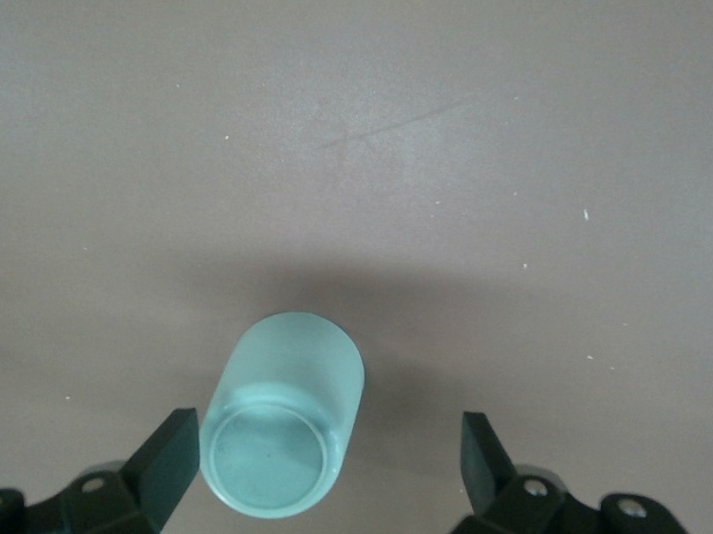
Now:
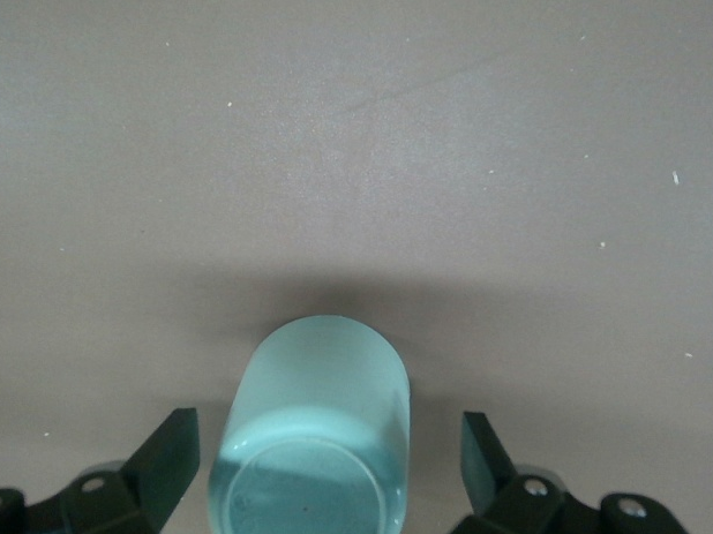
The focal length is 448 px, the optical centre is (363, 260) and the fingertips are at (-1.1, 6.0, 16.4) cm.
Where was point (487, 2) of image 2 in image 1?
[440, 64]
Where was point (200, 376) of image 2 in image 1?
[195, 356]
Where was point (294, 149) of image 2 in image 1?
[278, 176]
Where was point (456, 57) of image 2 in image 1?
[413, 107]
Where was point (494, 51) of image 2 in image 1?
[444, 104]
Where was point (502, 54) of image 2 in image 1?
[450, 107]
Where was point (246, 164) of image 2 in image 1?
[238, 187]
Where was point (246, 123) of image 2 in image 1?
[240, 154]
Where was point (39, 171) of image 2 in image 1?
[67, 183]
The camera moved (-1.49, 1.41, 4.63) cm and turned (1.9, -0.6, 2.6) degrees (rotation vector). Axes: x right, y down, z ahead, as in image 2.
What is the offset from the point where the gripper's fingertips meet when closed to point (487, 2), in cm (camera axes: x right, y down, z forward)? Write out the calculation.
In image 1: (440, 64)
Lens distortion: small
Corrected for the turn = (440, 64) rotated by (-1.9, 0.6, -2.6) degrees = (435, 78)
Shift in y = 78 − 2 = 76 px
Pixels from centre = 78 − 260 = -182 px
Depth = (focal length × move down − pixels from centre × move ahead) ÷ shift = (448 × 1.41 − (-182) × 4.63) ÷ 76 = (631.68 − (-842.66)) ÷ 76 = 1474.34 ÷ 76 = 19.4 cm
Right of the camera = (x − centre x) × depth ÷ focal length = (487 − 363) × 19.4 ÷ 448 = 5.4 cm
Down from the camera = (y − centre y) × depth ÷ focal length = (2 − 260) × 19.4 ÷ 448 = -11.2 cm
Offset = (right, down, depth) − fingertips = (5.4, -11.2, 19.4) − (-1.1, 6.0, 16.4) = (6.5, -17.2, 3.0) cm
Is that point where the fingertips would close? no
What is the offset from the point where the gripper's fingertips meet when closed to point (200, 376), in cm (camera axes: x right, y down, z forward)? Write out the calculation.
In image 1: (195, 356)
Lens distortion: small
Corrected for the turn = (195, 356) rotated by (-1.9, 0.6, -2.6) degrees = (204, 379)
Shift in x = 204 − 200 = 4 px, too small to triangulate
Depth ≈ 20.5 cm
Right of the camera = (x − centre x) × depth ÷ focal length = (200 − 363) × 20.5 ÷ 448 = -7.5 cm
Down from the camera = (y − centre y) × depth ÷ focal length = (376 − 260) × 20.5 ÷ 448 = 5.3 cm
Offset = (right, down, depth) − fingertips = (-7.5, 5.3, 20.5) − (-1.1, 6.0, 16.4) = (-6.4, -0.7, 4.1) cm
Is that point where the fingertips would close? no
